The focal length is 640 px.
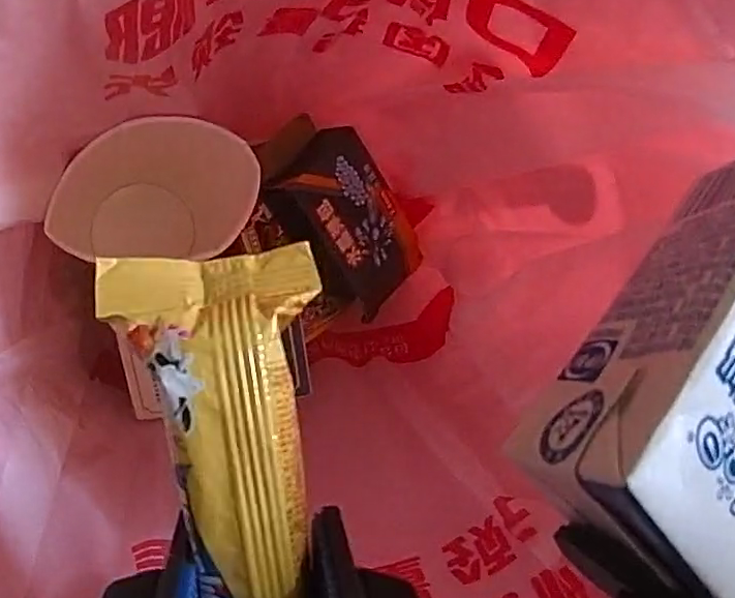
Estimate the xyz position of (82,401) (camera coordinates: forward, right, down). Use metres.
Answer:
(0.252, -0.122, 0.043)

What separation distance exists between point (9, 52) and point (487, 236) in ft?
0.723

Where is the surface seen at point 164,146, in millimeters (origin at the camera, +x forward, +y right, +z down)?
(231, -76, -60)

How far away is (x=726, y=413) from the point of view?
3.24 inches

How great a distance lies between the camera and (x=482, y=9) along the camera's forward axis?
0.185 metres

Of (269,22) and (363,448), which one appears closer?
(269,22)

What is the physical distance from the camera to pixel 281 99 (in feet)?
0.905

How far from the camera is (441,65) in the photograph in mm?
226

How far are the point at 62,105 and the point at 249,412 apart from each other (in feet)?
0.389

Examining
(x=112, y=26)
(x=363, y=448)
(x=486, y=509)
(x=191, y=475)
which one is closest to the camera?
(x=191, y=475)

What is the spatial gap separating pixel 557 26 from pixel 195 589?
17.7 centimetres

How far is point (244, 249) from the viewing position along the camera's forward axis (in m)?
0.289

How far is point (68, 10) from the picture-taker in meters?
0.121

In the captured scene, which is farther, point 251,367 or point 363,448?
point 363,448

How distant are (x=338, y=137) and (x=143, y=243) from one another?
114 millimetres

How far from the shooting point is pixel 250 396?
0.318 ft

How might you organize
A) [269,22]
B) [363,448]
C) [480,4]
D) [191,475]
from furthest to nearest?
[363,448]
[269,22]
[480,4]
[191,475]

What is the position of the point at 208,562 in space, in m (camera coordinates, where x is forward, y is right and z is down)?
(0.094, -0.025, 0.042)

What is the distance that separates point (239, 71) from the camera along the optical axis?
0.238 m

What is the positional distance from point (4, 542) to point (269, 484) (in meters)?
0.094

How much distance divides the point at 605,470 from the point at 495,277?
20.6 centimetres

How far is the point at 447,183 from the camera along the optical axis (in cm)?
29.7

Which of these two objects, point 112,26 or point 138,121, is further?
point 138,121
